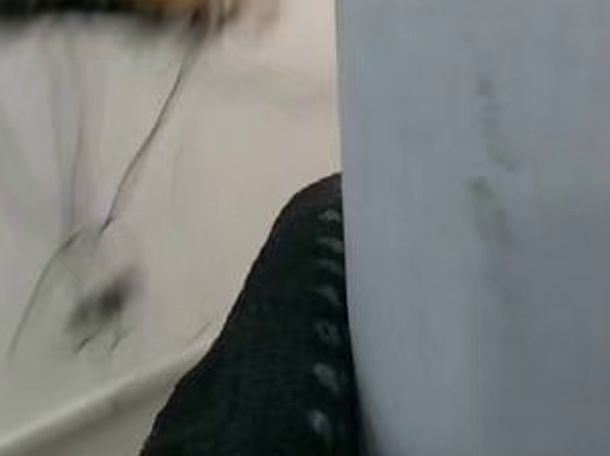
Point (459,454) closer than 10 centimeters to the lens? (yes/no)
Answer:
yes
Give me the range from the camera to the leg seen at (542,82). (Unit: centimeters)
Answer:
5.4 centimeters
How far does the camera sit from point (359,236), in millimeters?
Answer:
65 millimeters
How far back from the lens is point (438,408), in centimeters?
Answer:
6.3 centimeters
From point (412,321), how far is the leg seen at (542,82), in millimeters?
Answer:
21 millimeters
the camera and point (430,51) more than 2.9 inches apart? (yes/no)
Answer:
no
